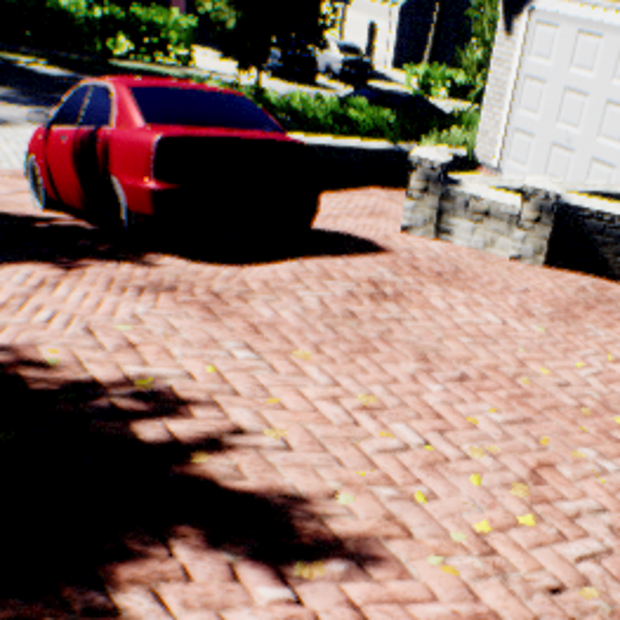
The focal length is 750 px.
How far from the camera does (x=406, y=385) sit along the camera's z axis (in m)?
5.46

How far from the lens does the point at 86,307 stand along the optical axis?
6342 millimetres

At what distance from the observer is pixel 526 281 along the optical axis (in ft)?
26.4

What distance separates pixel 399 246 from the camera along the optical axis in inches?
343

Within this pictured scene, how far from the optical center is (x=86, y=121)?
9.18m

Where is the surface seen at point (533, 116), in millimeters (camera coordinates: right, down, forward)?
(4239, -3539, 14249)

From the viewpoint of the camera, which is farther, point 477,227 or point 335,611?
point 477,227

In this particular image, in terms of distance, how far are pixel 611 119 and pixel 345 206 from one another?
187 inches

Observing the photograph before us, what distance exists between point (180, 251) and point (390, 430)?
13.6ft

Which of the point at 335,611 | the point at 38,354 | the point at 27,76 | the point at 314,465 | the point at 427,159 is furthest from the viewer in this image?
the point at 27,76

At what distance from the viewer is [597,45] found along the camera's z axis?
12.8 m

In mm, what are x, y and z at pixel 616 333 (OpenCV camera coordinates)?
(2949, 210, 6896)

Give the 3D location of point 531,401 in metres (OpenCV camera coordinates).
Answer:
(1.65, 0.68, 5.38)

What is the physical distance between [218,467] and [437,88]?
35834 millimetres

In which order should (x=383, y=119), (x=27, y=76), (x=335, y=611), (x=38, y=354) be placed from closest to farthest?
1. (x=335, y=611)
2. (x=38, y=354)
3. (x=383, y=119)
4. (x=27, y=76)

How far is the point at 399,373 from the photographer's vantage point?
5632 mm

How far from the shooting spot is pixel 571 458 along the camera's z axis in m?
4.66

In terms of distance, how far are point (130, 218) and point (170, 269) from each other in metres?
0.92

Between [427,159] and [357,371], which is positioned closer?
[357,371]

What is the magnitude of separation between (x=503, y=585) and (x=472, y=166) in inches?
524

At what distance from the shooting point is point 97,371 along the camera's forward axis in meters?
5.25

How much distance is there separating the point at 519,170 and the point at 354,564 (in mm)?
12373

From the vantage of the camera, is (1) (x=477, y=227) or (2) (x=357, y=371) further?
(1) (x=477, y=227)
